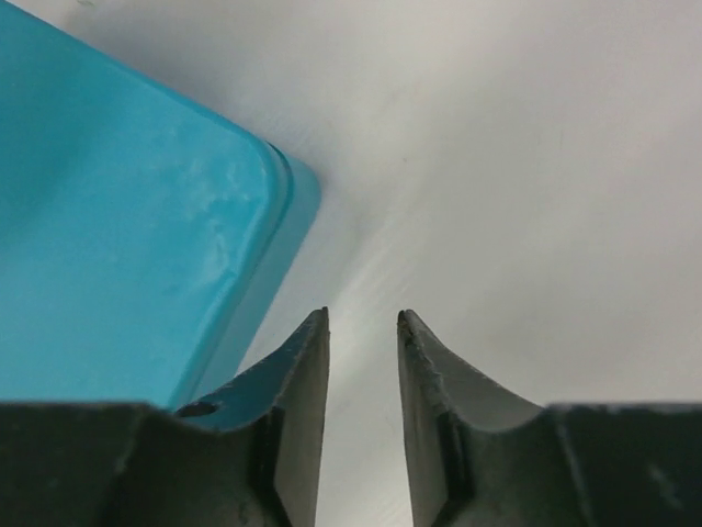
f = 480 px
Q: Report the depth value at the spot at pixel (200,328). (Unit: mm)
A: 202 millimeters
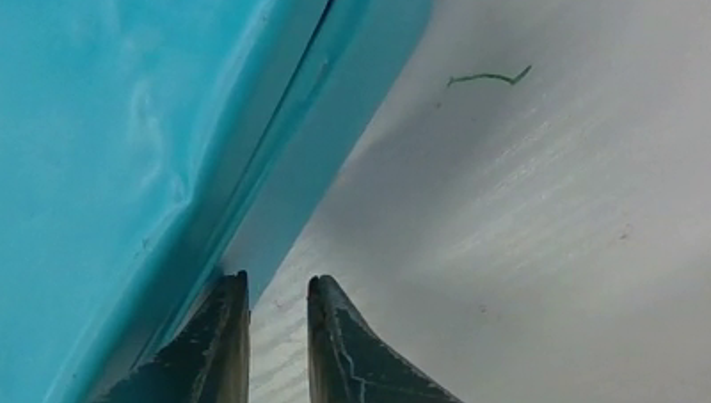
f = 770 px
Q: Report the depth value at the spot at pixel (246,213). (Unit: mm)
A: 121 millimeters
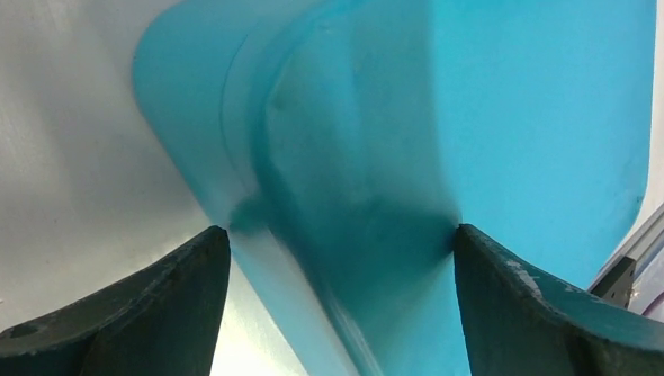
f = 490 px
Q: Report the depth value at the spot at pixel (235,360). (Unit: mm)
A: 184 millimeters
